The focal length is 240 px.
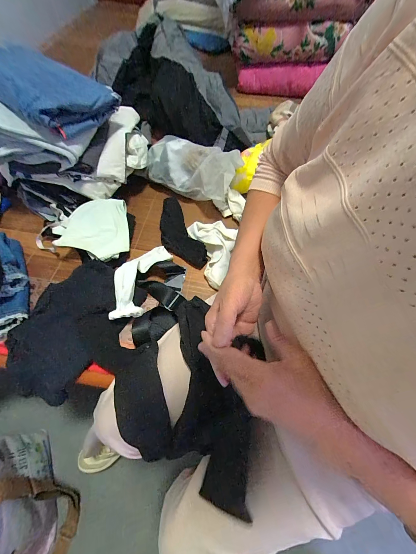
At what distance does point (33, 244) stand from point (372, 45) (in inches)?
27.96

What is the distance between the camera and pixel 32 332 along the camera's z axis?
48.8cm

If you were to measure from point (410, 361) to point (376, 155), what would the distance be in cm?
15.9

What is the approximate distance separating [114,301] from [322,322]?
1.390 feet

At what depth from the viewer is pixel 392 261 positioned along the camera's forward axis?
0.599 feet

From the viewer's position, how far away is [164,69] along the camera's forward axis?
815 mm

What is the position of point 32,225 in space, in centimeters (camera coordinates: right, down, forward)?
(-46.7, -13.7, 65.1)

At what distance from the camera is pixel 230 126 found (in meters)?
0.732

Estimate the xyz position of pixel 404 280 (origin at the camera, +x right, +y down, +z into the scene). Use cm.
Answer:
(14.4, 0.3, 17.9)

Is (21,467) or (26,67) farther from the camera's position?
(21,467)

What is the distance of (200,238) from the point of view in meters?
0.595

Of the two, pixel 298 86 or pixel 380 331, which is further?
pixel 298 86

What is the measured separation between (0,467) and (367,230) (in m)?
0.817

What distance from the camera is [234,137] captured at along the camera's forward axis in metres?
0.761

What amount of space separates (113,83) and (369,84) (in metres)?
1.018

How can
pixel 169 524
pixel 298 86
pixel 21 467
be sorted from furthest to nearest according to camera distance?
pixel 298 86
pixel 21 467
pixel 169 524

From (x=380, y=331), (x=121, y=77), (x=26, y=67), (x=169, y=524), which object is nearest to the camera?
(x=380, y=331)

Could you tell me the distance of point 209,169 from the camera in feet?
2.009

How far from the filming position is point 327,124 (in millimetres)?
231

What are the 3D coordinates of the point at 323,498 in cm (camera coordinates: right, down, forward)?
(14.5, 27.7, 30.5)

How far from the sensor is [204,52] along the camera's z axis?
1.221 meters

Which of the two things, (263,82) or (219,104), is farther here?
(263,82)

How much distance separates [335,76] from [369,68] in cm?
5.9
